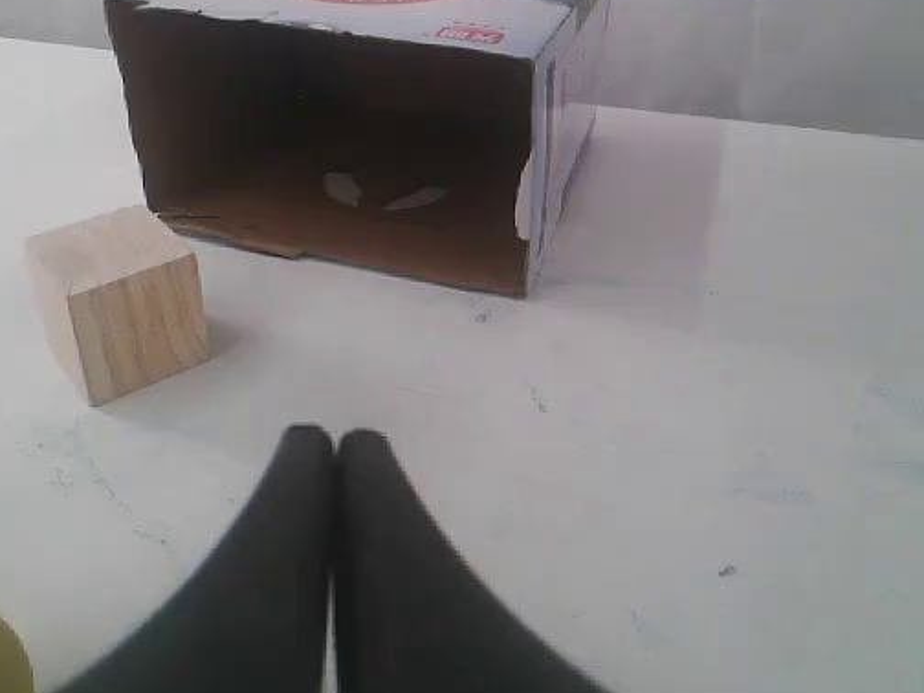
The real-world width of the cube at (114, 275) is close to 8 cm.
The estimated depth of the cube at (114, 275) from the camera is 39 cm.
